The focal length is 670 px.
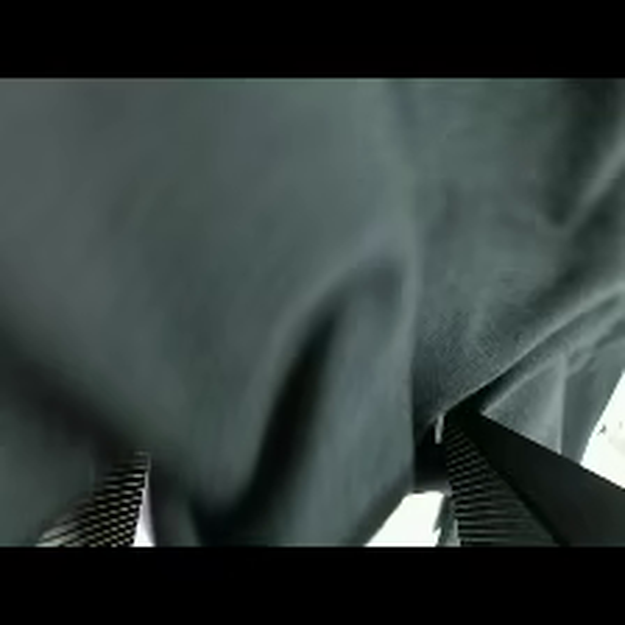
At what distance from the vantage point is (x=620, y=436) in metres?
0.446
